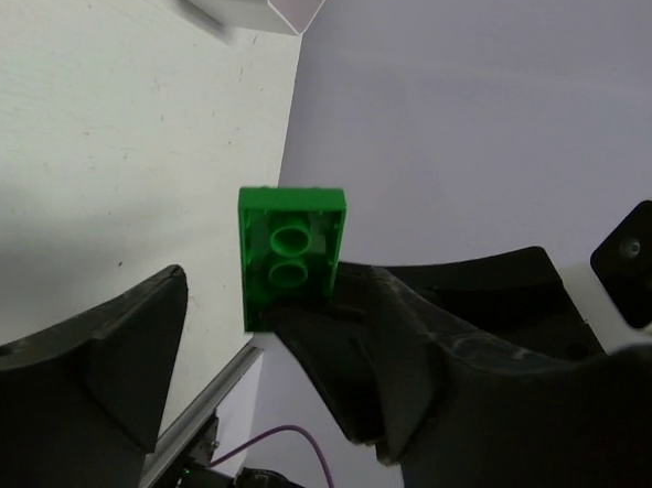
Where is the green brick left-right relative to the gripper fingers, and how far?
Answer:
right by 0.005 meters
